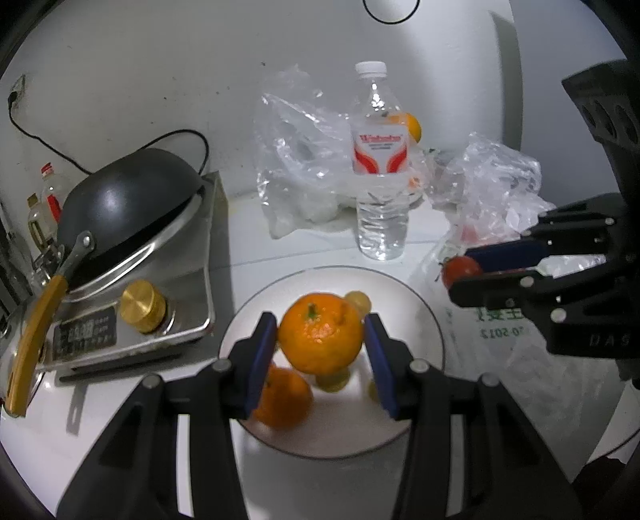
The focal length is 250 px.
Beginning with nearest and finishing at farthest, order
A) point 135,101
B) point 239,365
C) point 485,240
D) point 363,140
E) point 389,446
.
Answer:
point 239,365
point 389,446
point 363,140
point 485,240
point 135,101

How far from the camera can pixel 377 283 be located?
0.227 metres

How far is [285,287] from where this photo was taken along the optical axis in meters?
0.239

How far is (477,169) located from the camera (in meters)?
0.247

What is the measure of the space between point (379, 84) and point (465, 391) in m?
0.257

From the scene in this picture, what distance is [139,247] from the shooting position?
22.5cm

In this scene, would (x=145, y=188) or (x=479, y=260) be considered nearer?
(x=479, y=260)

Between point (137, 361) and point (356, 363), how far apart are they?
0.233m

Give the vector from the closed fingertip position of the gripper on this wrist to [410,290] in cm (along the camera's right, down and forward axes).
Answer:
(8.3, -0.7, 7.5)

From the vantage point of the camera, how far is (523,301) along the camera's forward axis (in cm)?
8.2

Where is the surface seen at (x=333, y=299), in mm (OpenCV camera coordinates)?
(8, 20, 121)

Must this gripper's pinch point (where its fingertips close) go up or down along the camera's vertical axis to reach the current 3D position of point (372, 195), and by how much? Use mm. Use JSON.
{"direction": "up", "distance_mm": 101}

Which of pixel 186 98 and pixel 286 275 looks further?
pixel 186 98

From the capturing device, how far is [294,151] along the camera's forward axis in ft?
0.985

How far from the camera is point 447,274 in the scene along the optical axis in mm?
132

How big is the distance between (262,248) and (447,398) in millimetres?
328

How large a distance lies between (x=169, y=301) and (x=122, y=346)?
0.064 meters

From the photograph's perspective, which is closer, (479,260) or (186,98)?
(479,260)

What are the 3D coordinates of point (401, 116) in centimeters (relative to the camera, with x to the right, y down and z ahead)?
(8.5, -14.3, 20.7)

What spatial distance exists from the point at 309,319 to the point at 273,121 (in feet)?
0.933

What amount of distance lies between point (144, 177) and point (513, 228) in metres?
0.490

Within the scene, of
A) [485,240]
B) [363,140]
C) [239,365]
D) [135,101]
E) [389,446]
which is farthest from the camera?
[135,101]

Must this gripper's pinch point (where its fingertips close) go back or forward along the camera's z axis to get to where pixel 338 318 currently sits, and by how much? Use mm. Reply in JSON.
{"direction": "back", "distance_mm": 19}

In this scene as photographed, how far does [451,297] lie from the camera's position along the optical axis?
12.4cm

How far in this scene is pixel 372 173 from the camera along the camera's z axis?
23.3 centimetres

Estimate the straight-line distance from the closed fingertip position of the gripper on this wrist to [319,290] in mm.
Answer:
109

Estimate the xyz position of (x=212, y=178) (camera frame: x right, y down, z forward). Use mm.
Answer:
(-212, -161, 440)
